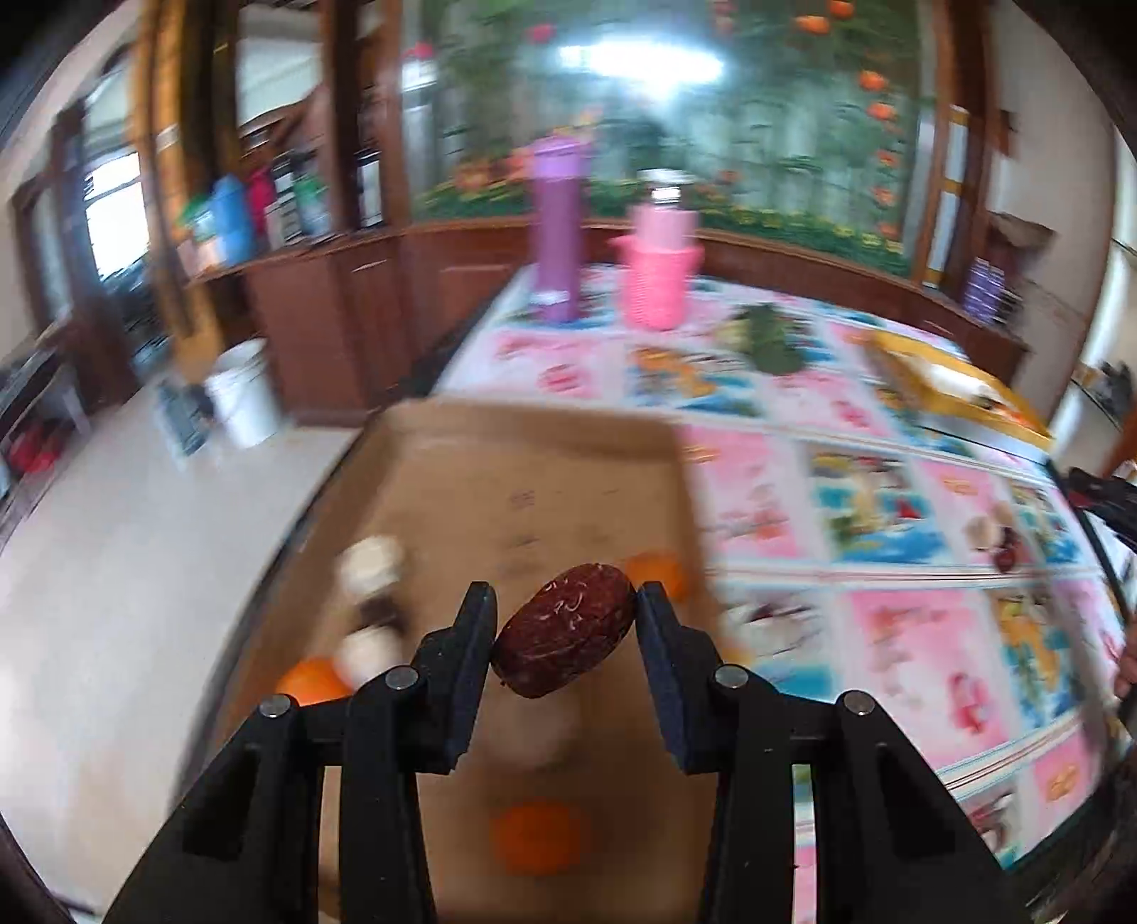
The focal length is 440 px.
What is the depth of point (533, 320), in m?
0.497
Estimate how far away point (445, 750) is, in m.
0.061
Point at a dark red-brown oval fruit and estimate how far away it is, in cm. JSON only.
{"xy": [578, 617], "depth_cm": 11.3}
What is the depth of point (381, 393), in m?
1.525
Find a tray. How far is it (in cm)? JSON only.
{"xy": [507, 495], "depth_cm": 27.9}
